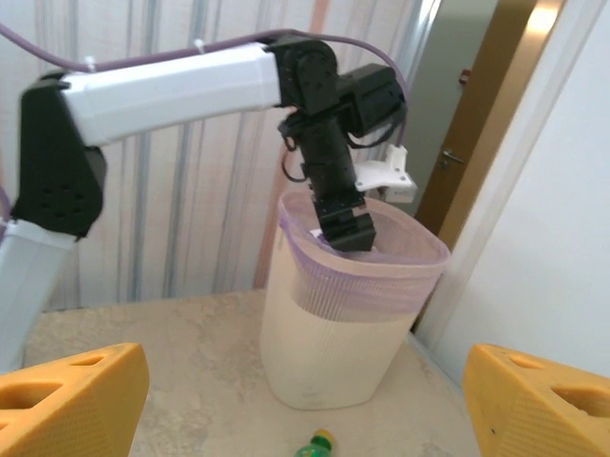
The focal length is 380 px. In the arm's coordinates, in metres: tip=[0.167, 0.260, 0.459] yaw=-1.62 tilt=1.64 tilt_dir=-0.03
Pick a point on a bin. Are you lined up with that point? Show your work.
Bin: at (348, 314)
Where the gripper would land, going straight down: below the image
Gap right in the image ≈ 0.113 m
Gap up in the image ≈ 0.358 m
Image right, in the arm's axes = (cos(yaw), sin(yaw)) = (cos(-1.62), sin(-1.62)) = (-0.049, -0.999)
Image up, in the arm's axes = (-sin(yaw), cos(yaw)) = (0.999, -0.049)
Move = gap right × image right + gap up × image up = 0.113 × (-0.049, -0.999) + 0.358 × (0.999, -0.049) = (0.352, -0.130) m
Target = tip + move = (0.167, 0.260) + (0.352, -0.130) = (0.519, 0.130) m
Distance to move = √(0.352² + (-0.130)²) = 0.375 m
Lined up (within 0.02 m)? 0.375 ≥ 0.02, so no
